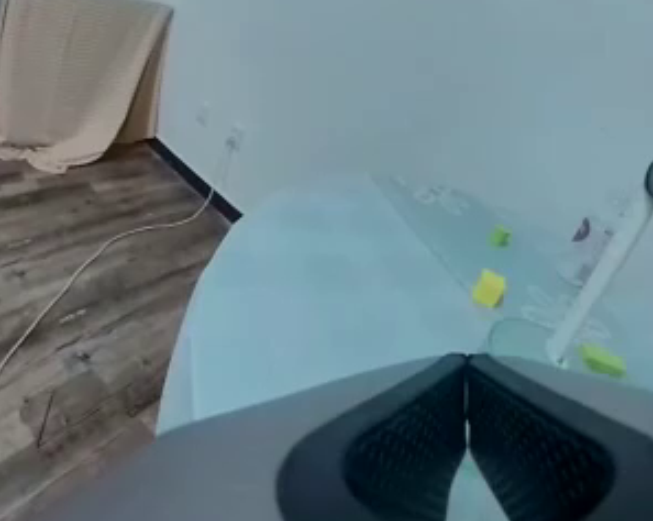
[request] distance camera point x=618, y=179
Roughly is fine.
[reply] approximately 604 mm
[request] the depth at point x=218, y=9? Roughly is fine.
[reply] approximately 1232 mm
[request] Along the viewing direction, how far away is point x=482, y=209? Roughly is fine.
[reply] approximately 631 mm
